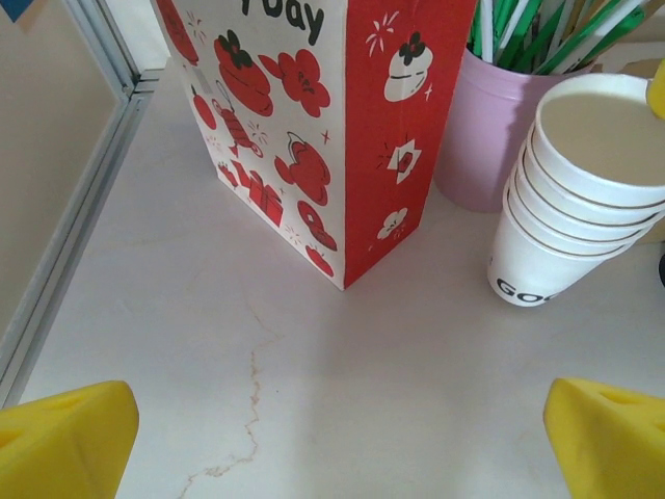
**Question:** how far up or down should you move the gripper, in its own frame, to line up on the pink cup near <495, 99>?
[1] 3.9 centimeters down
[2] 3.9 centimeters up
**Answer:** 2

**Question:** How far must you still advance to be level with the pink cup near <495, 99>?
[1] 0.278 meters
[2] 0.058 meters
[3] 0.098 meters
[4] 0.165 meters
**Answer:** 1

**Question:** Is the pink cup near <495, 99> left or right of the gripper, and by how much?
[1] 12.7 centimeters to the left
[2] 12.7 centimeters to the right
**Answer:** 2

